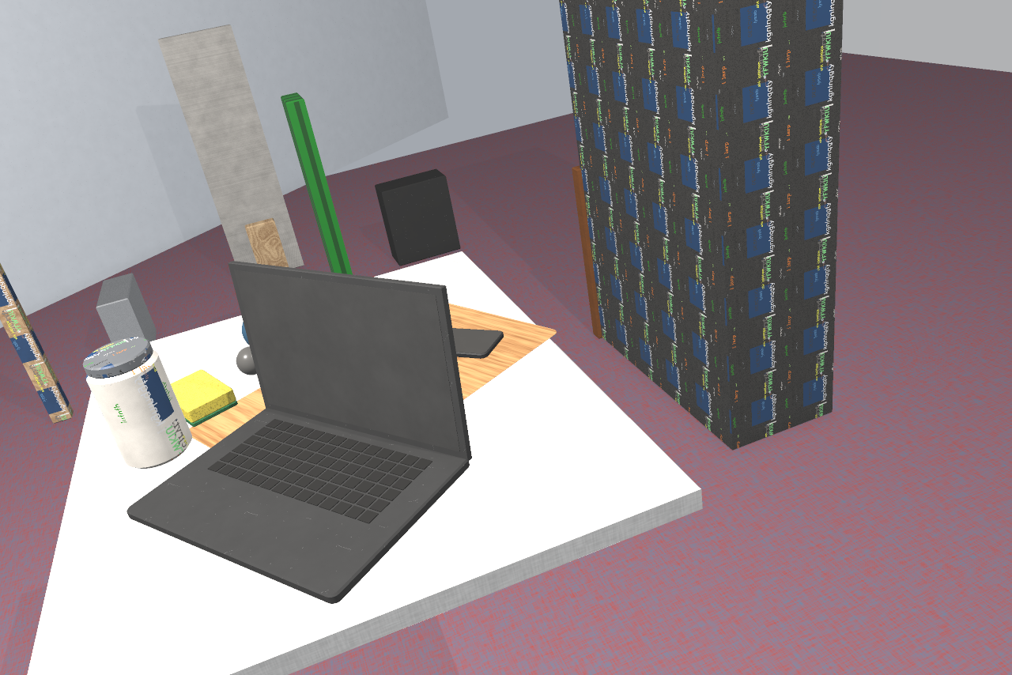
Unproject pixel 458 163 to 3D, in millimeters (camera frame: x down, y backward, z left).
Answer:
(-1118, -5157, 302)

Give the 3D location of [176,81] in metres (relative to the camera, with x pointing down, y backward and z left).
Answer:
(-1.098, -3.440, 1.409)

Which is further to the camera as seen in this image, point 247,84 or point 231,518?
point 247,84

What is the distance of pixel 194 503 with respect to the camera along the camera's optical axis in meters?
0.913

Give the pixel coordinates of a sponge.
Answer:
(202, 397)

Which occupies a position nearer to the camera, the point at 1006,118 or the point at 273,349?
the point at 273,349

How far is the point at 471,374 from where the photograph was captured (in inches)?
43.07

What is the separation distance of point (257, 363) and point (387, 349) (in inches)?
9.70

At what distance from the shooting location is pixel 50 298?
4.055 meters

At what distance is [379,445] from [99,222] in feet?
12.716

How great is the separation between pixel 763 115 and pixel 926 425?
3.120ft

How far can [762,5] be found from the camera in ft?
5.436

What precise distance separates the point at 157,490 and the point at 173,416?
0.341 ft

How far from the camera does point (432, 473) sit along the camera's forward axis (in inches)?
34.98

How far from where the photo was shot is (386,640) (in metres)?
1.753

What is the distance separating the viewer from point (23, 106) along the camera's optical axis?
3.830m

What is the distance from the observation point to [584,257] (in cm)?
267.9

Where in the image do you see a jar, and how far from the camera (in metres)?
(137, 402), 0.973 metres

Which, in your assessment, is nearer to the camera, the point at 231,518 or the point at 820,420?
the point at 231,518
